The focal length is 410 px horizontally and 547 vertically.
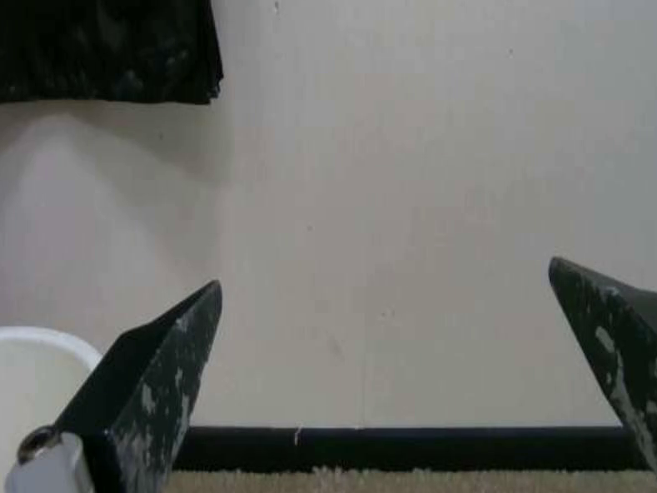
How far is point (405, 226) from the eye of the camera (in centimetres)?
46.9

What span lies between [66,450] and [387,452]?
53.0 cm

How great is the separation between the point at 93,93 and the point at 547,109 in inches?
18.03

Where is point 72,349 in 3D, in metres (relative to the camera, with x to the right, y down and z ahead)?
(-0.196, 0.059, 0.323)

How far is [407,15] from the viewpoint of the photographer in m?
0.40

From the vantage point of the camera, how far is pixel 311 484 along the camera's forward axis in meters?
0.54

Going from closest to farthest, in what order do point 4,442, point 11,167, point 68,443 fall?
point 68,443 < point 4,442 < point 11,167

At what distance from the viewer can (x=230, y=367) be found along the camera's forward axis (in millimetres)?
543

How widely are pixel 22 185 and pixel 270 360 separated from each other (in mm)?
318

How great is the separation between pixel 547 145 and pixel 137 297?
0.50 meters

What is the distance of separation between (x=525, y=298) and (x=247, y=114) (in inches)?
14.63

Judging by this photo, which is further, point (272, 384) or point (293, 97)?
point (272, 384)

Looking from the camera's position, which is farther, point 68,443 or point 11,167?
point 11,167

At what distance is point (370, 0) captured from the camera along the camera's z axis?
15.49 inches

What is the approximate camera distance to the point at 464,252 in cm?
47.7

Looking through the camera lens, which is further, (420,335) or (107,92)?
(420,335)

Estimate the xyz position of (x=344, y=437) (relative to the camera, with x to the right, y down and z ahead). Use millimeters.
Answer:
(22, 200, 564)

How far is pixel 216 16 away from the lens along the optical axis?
0.41 m

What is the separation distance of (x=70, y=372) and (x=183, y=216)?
18.4 cm

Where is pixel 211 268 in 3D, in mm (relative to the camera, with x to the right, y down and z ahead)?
(-140, 20, 498)

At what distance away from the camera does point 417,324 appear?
1.679 ft

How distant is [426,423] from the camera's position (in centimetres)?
56.0

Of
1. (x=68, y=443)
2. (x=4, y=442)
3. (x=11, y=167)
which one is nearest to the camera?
(x=68, y=443)
